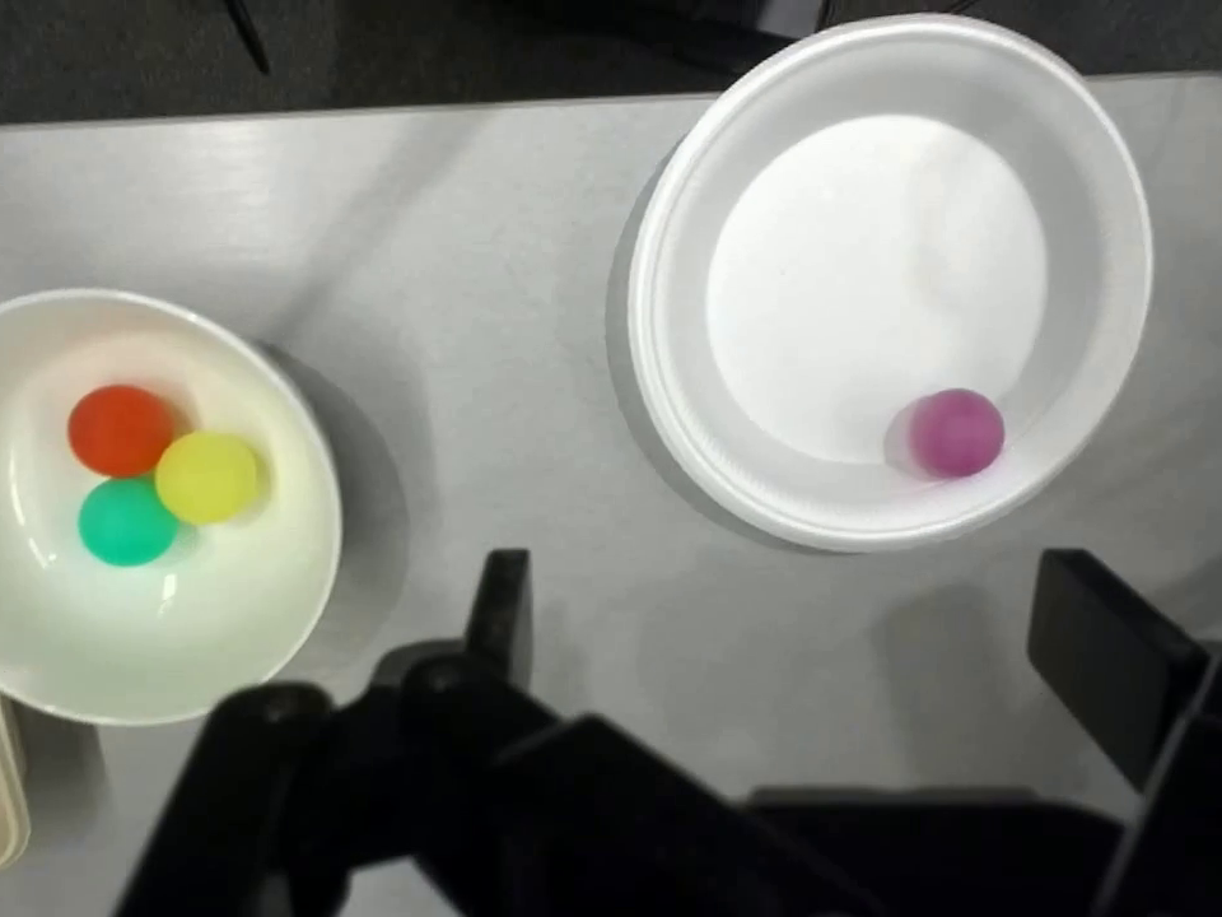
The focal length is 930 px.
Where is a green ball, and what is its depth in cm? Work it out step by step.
Pixel: (127, 522)
Edge pixels: (100, 484), (149, 561)
Size in the image = √((149 − 100)² + (561 − 484)²) = 91 px
True size ≈ 3.9 cm
Distance = focal length × true size ÷ size in the image = 930 × 3.9 ÷ 91 = 39.9 cm
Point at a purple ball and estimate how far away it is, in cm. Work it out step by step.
Pixel: (956, 432)
Edge pixels: (907, 446), (1002, 422)
Size in the image = √((1002 − 907)² + (446 − 422)²) = 98 px
True size ≈ 4.2 cm
Distance = focal length × true size ÷ size in the image = 930 × 4.2 ÷ 98 = 39.9 cm
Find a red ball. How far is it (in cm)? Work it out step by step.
Pixel: (121, 429)
Edge pixels: (93, 470), (146, 389)
Size in the image = √((146 − 93)² + (470 − 389)²) = 97 px
True size ≈ 4.0 cm
Distance = focal length × true size ÷ size in the image = 930 × 4.0 ÷ 97 = 38.4 cm
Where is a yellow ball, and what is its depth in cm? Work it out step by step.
Pixel: (209, 478)
Edge pixels: (191, 431), (228, 521)
Size in the image = √((228 − 191)² + (521 − 431)²) = 97 px
True size ≈ 4.1 cm
Distance = focal length × true size ÷ size in the image = 930 × 4.1 ÷ 97 = 39.3 cm
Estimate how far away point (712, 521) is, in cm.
45.5
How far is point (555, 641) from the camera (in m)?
0.47
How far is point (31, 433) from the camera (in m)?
0.41
